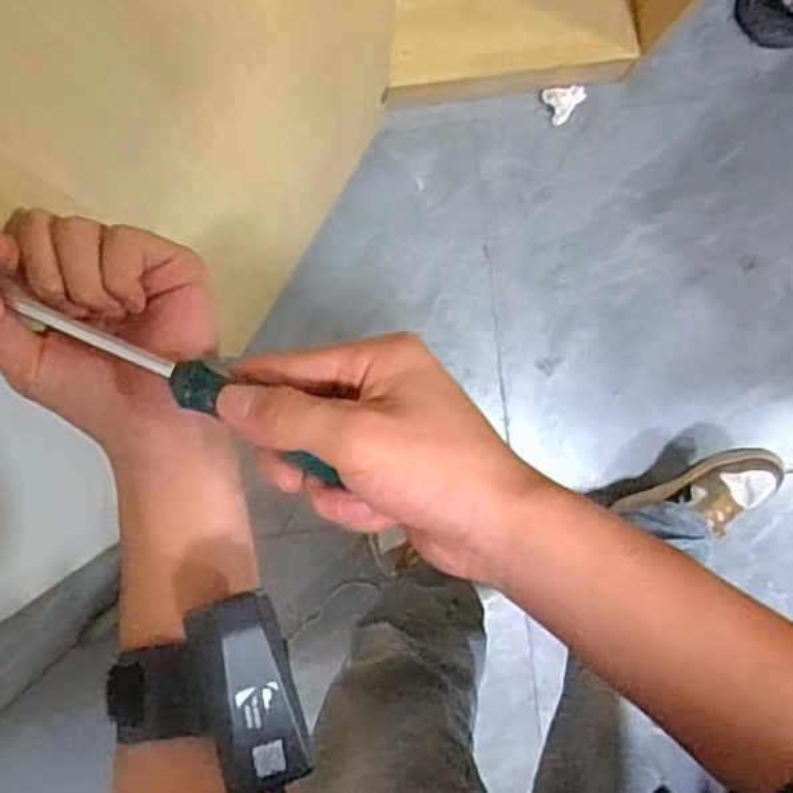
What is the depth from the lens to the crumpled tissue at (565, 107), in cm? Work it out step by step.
Edges: (540, 97), (586, 97)
Physical span parallel to the image plane ≈ 6.9 cm
Span in the image = 586 - 540 = 46 px
Focal length ≈ 780 px
Distance = focal length × physical span / span in the image = 780 × 6.9 / 46 = 117.0 cm
